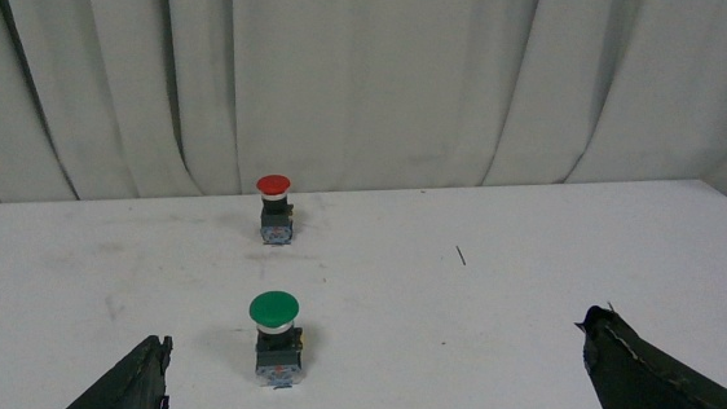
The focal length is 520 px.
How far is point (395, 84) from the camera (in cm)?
62.0
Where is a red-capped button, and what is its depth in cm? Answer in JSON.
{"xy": [271, 184], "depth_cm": 58.6}
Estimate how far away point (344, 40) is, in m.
0.586
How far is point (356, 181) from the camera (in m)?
0.713
